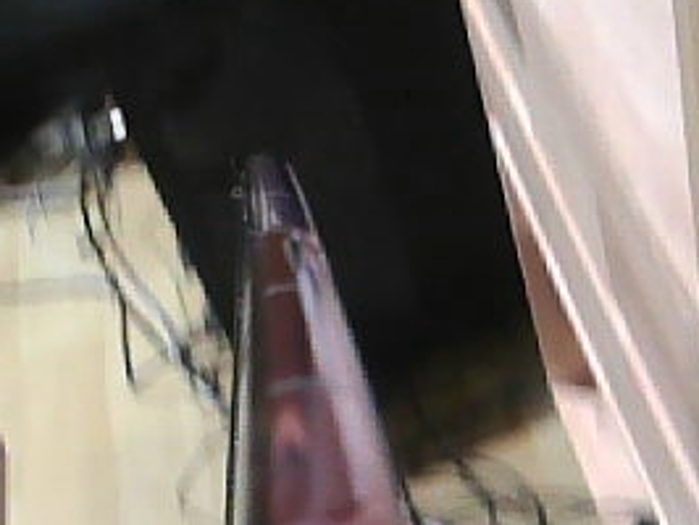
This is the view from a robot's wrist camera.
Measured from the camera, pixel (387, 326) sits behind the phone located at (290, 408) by 1.41 meters.
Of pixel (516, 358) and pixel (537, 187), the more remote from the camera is pixel (516, 358).
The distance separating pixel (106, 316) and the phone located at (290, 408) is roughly 1.72 meters.
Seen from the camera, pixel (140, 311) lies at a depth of 1.79 meters.
